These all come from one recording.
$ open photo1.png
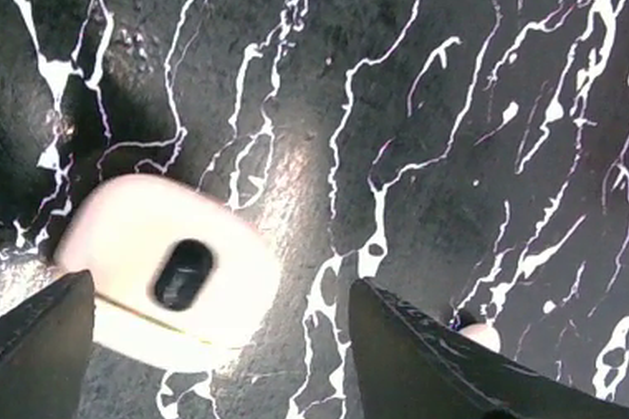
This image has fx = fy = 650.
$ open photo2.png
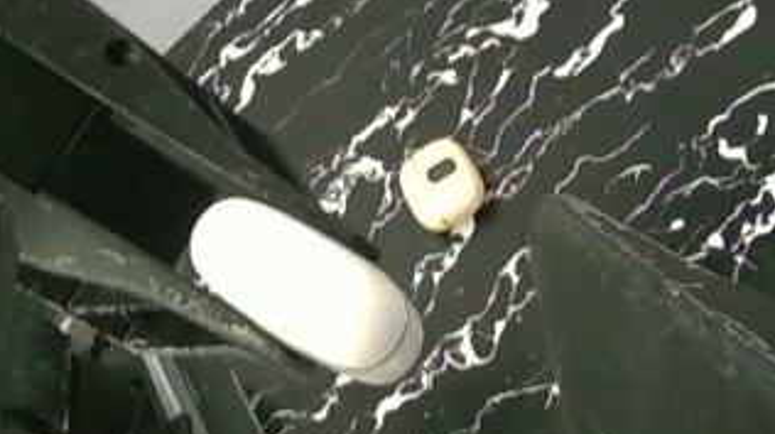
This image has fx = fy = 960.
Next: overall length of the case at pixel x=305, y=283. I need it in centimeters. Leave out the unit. 5.5
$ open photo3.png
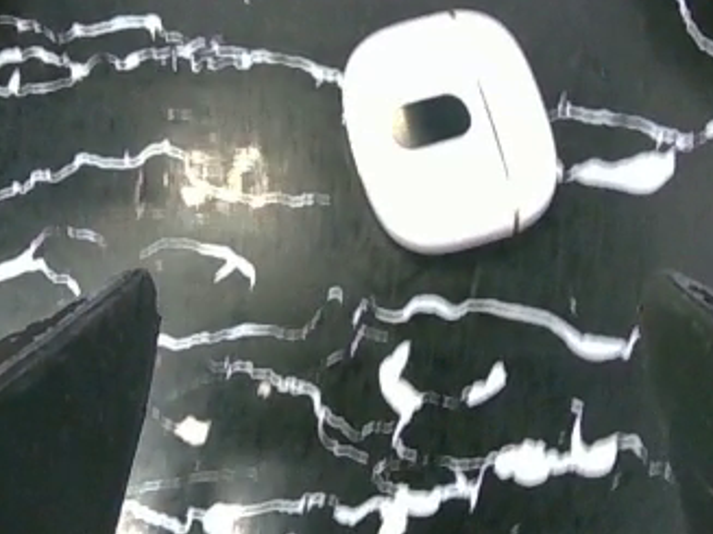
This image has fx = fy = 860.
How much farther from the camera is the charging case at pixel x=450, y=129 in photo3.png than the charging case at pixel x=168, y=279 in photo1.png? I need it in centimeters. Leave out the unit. 3.6
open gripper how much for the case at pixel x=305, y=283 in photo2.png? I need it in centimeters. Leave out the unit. 2.4
